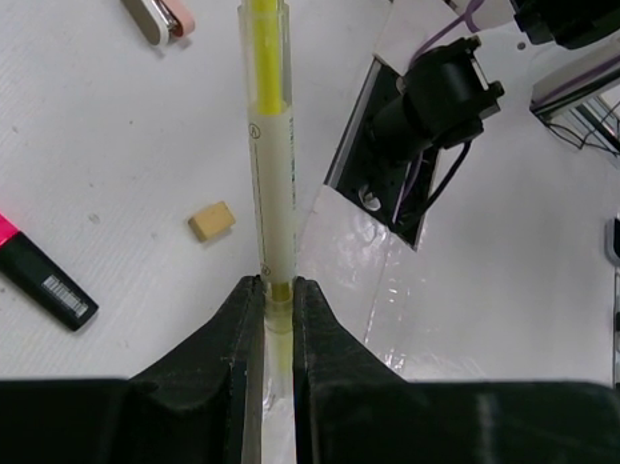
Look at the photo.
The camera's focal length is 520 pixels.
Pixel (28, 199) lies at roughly 35.9 centimetres from the camera.
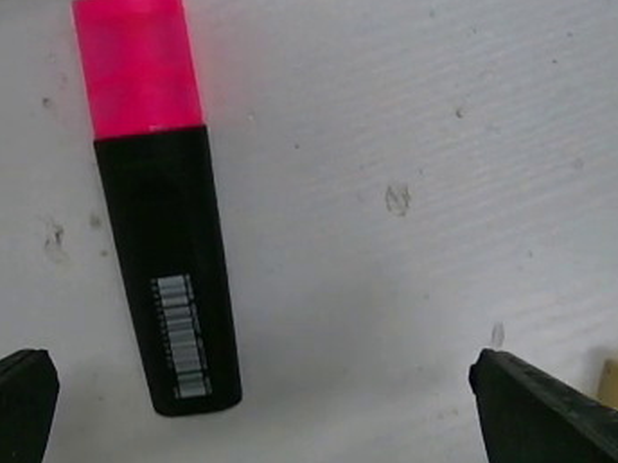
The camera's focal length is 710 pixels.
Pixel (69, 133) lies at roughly 17.9 centimetres from the camera.
